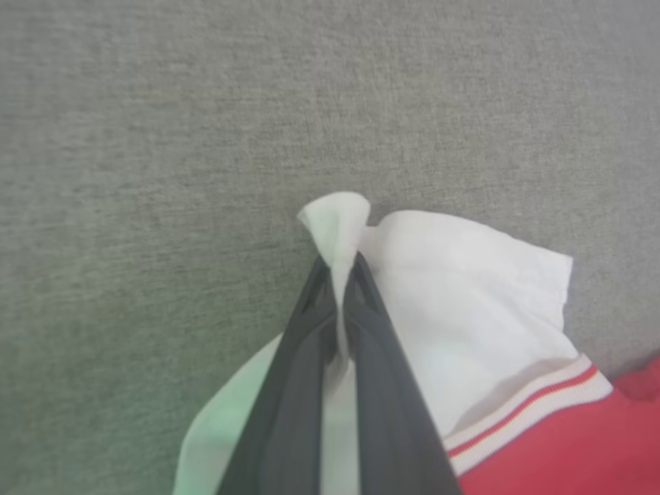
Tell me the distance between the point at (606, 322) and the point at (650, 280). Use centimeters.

Approximately 4.2 cm.

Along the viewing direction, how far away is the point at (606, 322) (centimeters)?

16.0 cm.

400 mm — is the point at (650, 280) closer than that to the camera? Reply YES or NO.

YES

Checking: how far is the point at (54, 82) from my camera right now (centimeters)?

The depth is 10.4 cm.

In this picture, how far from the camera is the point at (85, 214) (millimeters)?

106 mm from the camera.

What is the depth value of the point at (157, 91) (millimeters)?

Roughly 111 mm.

